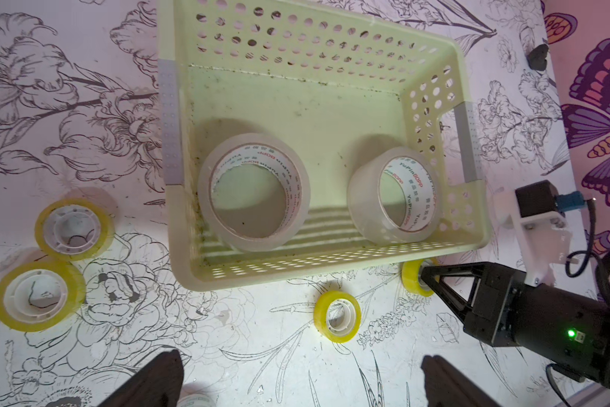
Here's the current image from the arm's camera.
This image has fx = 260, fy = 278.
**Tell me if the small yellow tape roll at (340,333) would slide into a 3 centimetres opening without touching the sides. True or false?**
false

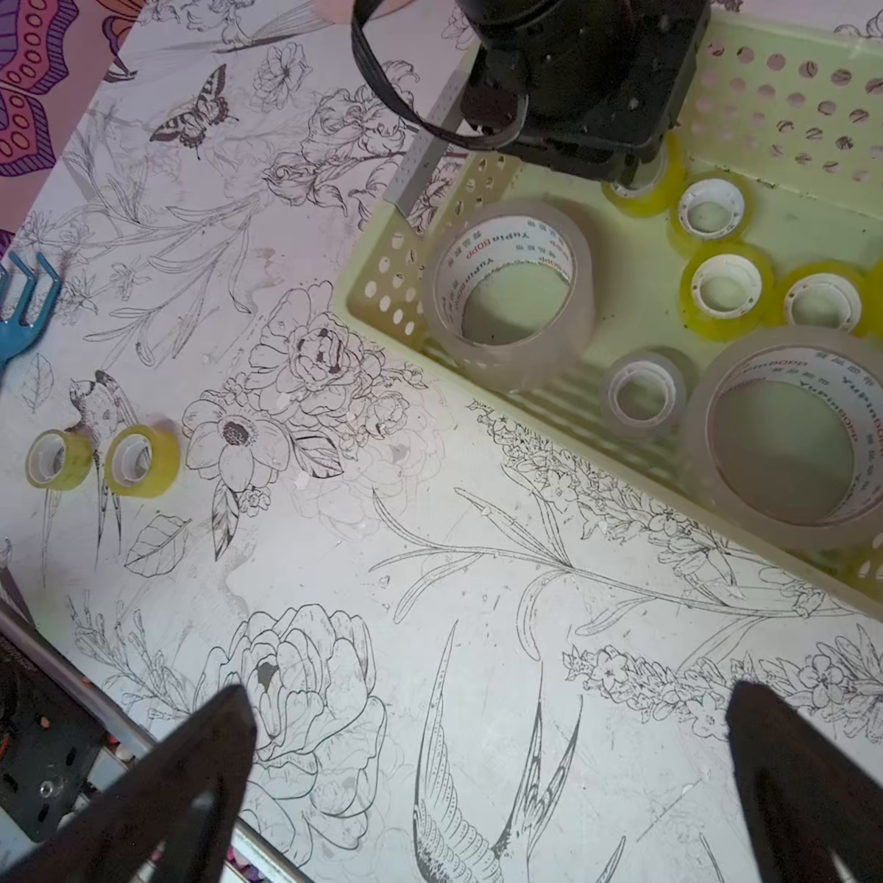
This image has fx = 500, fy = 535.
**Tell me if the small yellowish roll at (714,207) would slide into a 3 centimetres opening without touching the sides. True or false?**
false

